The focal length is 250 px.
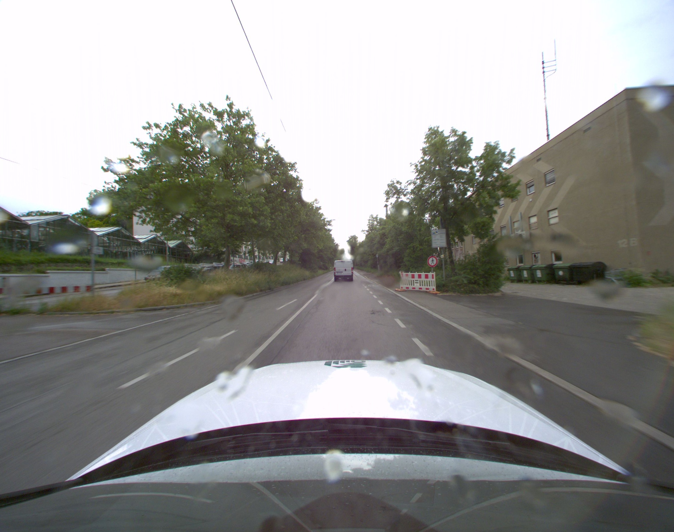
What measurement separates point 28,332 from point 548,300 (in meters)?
16.7

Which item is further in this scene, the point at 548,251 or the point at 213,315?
the point at 548,251

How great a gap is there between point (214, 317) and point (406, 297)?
25.5 ft

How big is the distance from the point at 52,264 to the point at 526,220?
41706 mm

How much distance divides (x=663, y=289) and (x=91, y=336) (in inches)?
486

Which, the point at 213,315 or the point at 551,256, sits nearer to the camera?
the point at 213,315

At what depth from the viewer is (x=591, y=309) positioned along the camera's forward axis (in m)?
7.58

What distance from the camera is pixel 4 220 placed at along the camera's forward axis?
2036cm

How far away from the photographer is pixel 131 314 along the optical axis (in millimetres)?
9486

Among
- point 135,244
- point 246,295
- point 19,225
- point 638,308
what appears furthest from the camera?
point 135,244

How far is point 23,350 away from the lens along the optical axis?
17.5 ft

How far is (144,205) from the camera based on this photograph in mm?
14502

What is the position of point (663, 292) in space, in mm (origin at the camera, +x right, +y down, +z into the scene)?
(5889, 503, 4608)

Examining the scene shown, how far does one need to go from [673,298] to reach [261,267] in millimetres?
23402

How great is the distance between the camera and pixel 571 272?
16708 mm

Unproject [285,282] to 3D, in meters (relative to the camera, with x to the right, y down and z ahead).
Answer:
(-4.95, 1.54, 22.26)

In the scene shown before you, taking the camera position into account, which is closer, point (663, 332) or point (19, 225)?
point (663, 332)

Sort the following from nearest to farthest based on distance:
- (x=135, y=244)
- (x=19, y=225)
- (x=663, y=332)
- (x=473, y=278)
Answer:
(x=663, y=332)
(x=473, y=278)
(x=19, y=225)
(x=135, y=244)

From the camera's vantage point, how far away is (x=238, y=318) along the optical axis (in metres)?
8.00

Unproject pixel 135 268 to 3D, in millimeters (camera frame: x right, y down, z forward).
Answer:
(-22750, 452, 27762)

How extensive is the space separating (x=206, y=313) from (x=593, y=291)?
56.4 feet

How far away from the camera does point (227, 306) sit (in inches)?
425

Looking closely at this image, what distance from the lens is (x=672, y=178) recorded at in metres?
13.6
